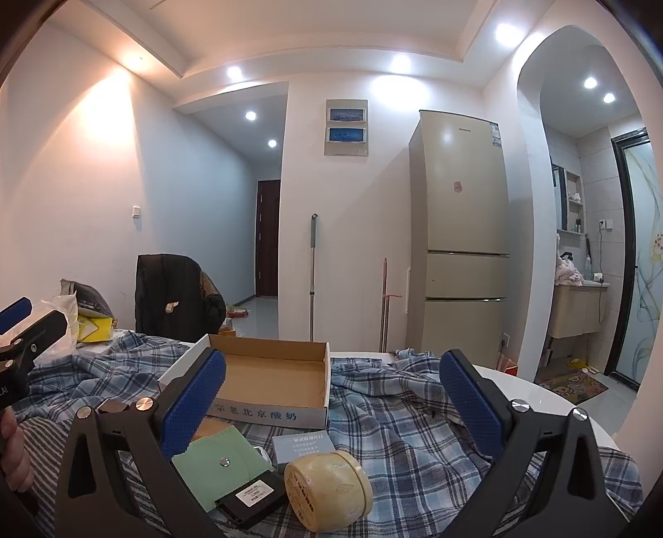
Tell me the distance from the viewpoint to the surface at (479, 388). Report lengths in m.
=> approx. 0.07 m
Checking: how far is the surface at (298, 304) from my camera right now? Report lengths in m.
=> approx. 1.82 m
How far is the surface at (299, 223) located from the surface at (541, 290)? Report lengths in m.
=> approx. 1.74 m
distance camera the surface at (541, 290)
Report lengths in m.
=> approx. 1.23 m
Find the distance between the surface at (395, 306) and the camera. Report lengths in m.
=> approx. 1.74 m
